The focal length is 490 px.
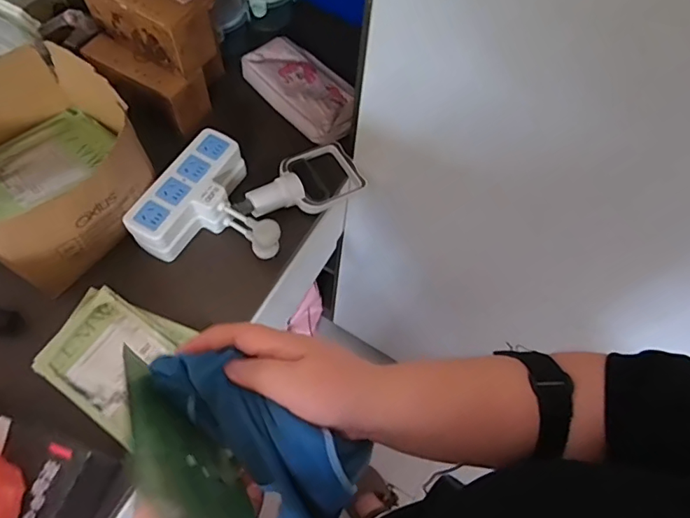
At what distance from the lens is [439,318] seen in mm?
939

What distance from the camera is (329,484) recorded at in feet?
1.07

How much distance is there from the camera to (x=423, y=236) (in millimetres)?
850

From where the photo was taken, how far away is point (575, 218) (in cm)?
65.2

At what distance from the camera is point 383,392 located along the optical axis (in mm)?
323

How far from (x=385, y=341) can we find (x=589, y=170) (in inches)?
28.52

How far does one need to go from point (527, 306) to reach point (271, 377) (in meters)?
0.60

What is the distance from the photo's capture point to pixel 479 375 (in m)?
0.34

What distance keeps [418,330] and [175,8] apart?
2.369 ft

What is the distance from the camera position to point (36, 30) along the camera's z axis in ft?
2.20

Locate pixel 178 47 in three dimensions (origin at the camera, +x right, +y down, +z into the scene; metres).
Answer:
(-0.215, -0.274, 0.628)

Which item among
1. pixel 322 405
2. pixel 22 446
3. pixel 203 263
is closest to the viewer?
pixel 322 405

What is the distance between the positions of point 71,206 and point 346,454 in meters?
0.40

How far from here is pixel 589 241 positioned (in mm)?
659

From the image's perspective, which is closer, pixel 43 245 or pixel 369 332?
pixel 43 245

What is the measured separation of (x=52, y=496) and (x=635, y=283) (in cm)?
70.1

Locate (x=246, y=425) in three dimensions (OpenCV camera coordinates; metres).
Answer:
(-0.063, 0.106, 0.311)

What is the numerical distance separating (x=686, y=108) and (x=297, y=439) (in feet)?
1.46

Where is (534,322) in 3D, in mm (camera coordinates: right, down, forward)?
(314, 105, 807)

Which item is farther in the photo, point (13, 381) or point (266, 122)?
point (266, 122)

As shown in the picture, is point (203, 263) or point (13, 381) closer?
point (13, 381)

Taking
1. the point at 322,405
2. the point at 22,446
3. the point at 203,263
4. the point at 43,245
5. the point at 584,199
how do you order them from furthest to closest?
the point at 203,263
the point at 584,199
the point at 43,245
the point at 22,446
the point at 322,405

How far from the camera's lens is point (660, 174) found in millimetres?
519
